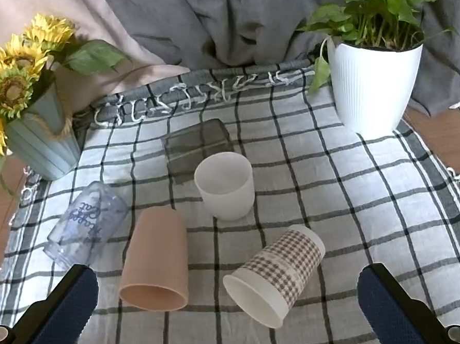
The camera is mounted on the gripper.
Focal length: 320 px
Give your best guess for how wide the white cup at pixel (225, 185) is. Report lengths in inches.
Around 2.5 in
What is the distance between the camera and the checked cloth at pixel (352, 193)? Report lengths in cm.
Around 39.1 cm
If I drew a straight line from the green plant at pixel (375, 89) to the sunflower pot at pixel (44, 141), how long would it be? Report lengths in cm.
Around 50.9 cm
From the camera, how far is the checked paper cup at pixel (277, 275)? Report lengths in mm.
Around 274 mm
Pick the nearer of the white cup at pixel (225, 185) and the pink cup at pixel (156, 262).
The pink cup
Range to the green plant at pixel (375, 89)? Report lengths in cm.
Around 38.1 cm
